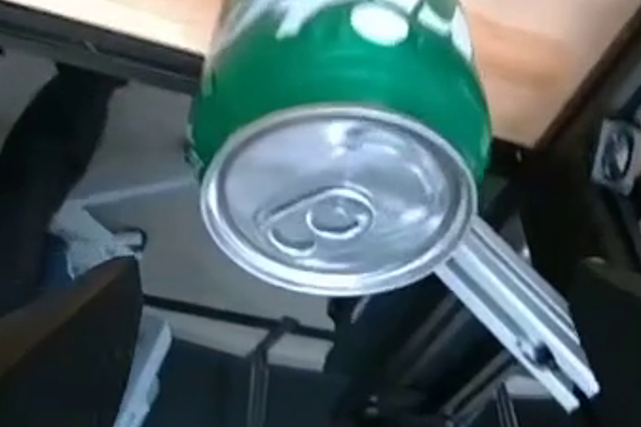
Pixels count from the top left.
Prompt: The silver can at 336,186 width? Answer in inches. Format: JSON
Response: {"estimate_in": 2.2}

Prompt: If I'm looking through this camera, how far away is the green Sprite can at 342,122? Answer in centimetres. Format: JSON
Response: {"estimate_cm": 11.2}

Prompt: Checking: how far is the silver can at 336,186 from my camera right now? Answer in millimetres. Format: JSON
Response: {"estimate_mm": 121}

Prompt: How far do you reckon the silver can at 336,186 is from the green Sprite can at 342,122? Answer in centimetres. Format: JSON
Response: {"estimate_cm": 1.5}

